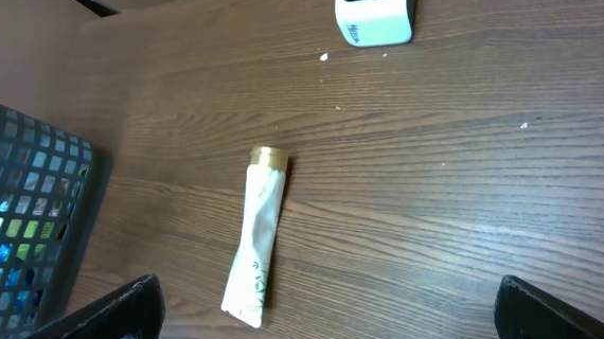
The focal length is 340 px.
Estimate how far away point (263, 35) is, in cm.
55.6
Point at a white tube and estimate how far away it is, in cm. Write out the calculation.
Pixel: (265, 175)
Edges: (240, 318), (268, 147)
Size in pixels = √((268 − 240)² + (318 − 147)²) = 173 px
Real size ≈ 21.0 cm
Distance from the camera = focal length × real size / size in pixels = 340 × 21.0 / 173 = 41.3 cm
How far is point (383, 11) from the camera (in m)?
0.39
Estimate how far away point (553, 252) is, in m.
0.31
